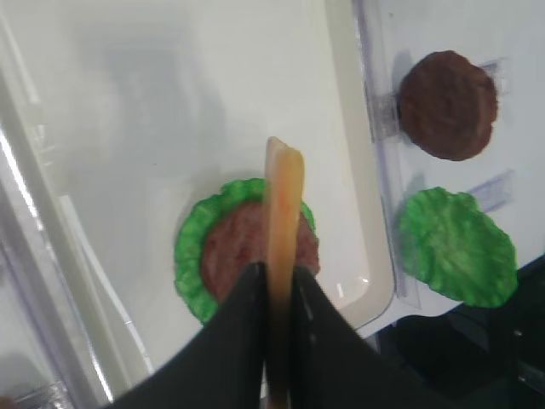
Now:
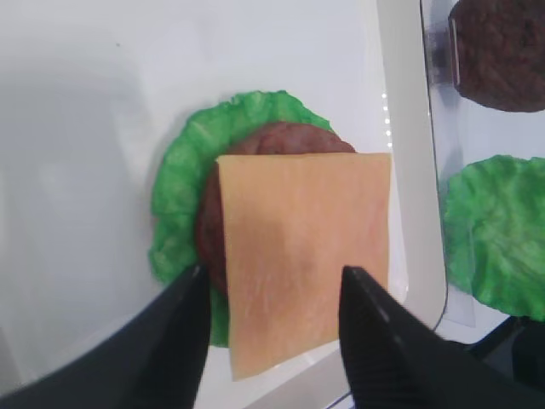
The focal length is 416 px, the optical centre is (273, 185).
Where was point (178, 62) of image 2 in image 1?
[188, 163]
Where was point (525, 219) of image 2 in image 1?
[457, 235]
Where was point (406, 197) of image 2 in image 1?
[365, 219]
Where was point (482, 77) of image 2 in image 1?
[422, 132]
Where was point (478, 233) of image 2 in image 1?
[428, 240]
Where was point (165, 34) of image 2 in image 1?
[178, 148]
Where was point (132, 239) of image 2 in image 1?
[167, 269]
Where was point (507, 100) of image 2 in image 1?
[439, 151]
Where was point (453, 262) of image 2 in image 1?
[406, 262]
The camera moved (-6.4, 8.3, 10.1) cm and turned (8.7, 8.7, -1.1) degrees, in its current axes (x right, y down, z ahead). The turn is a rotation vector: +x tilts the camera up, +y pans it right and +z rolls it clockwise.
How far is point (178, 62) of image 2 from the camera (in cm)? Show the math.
In image 1: (188, 163)
Lens distortion: small
Corrected for the turn = (188, 163) rotated by (-8.7, -8.7, 1.1) degrees = (119, 225)
Parallax in y = 225 − 62 = 163 px
Pixels from centre = 225 − 185 = 40 px
Depth = (focal length × move down − pixels from centre × move ahead) ÷ parallax = (416 × 8.3 − 40 × 10.1) ÷ 163 = (3452.8 − 404) ÷ 163 = 3048.8 ÷ 163 = 18.7 cm
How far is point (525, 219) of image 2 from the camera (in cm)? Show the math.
In image 1: (457, 235)
Lens distortion: small
Corrected for the turn = (457, 235) rotated by (-8.7, -8.7, 1.1) degrees = (388, 299)
Parallax in x = 388 − 525 = -137 px
Pixels from centre = 388 − 273 = 115 px
Depth = (focal length × move right − pixels from centre × move ahead) ÷ parallax = (416 × (-6.4) − 115 × 10.1) ÷ (-137) = (-2662.4 − 1161.5) ÷ (-137) = -3823.9 ÷ (-137) = 27.9 cm
